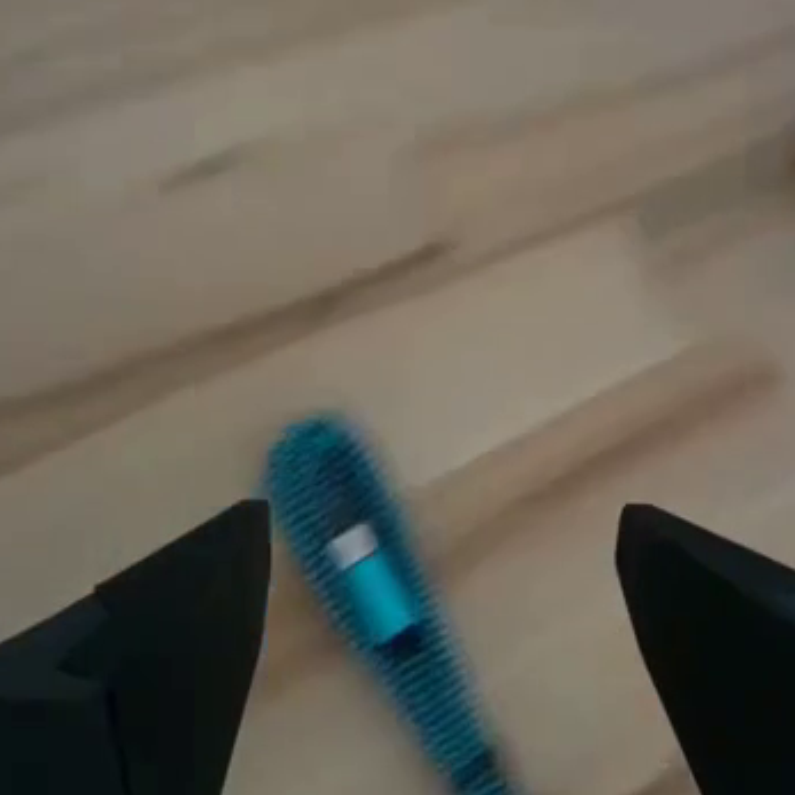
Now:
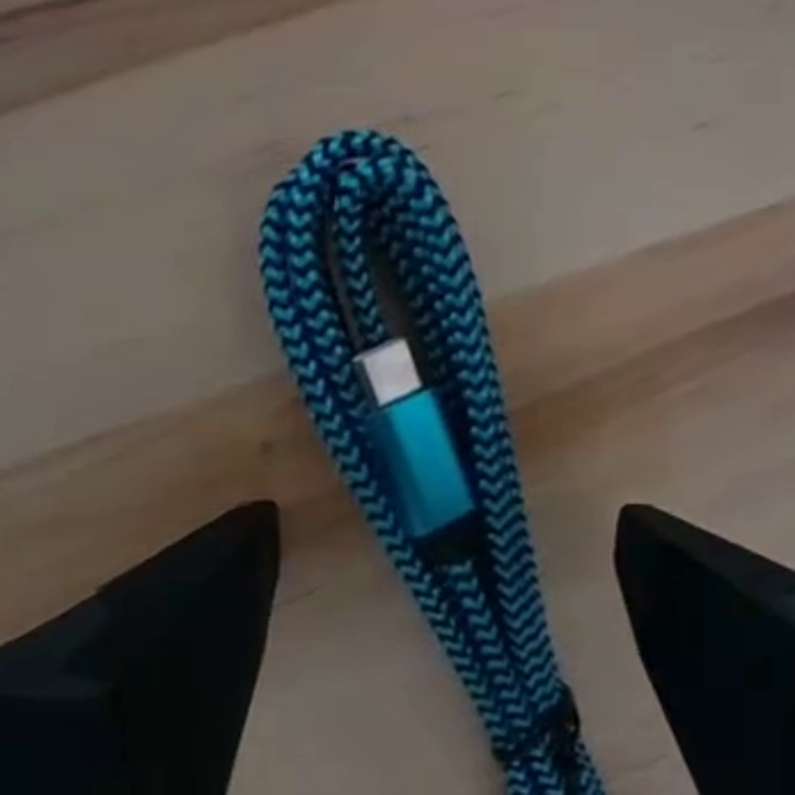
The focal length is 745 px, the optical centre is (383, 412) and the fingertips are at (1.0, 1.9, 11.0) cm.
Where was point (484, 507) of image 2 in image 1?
[421, 619]
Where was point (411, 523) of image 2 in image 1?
[376, 636]
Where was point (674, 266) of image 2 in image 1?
[506, 461]
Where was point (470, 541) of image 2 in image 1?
[415, 644]
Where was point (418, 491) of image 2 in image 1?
[374, 616]
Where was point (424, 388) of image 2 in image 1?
[378, 549]
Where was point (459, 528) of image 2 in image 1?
[407, 635]
